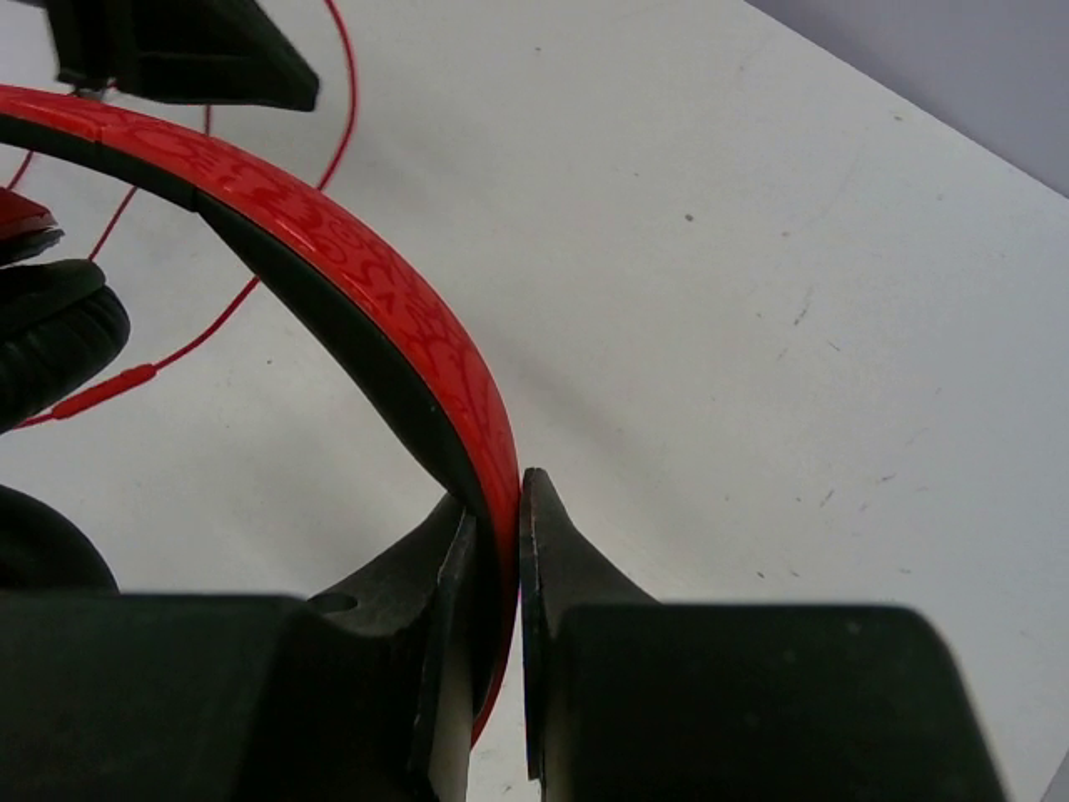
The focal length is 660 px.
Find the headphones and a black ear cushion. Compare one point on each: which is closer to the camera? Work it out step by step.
Headphones: at (358, 296), depth ≈ 10.0 cm
Black ear cushion: at (50, 358), depth ≈ 12.0 cm
Compare the depths: 10.0 < 12.0
Answer: headphones
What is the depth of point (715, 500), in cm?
42.7
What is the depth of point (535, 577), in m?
0.096
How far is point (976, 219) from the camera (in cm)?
50.1
